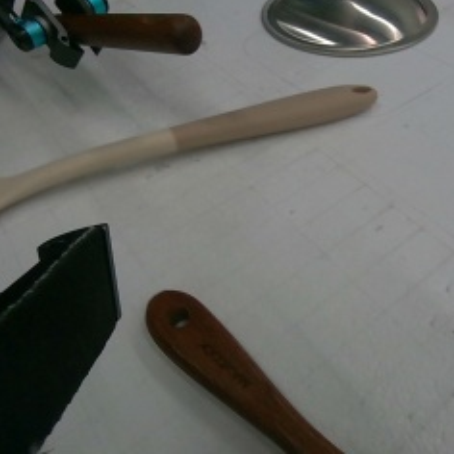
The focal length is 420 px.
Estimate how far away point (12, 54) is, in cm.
34.1
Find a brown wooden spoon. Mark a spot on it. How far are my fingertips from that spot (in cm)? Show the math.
Where the fingertips would meet: at (303, 253), depth ~ 11.2 cm
Brown wooden spoon: at (193, 339), depth ~ 16.0 cm
Ahead = object depth - fingertip depth = 16.0 - 11.2 = 4.8 cm
Right of the fingertips ~ -3.8 cm
Down from the fingertips ~ 3.7 cm
Total distance = sqrt(ahead**2 + right**2 + down**2) = sqrt(4.8**2 + (-3.8)**2 + 3.7**2) = 7.2 cm
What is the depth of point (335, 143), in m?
0.247
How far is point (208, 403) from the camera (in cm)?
15.7
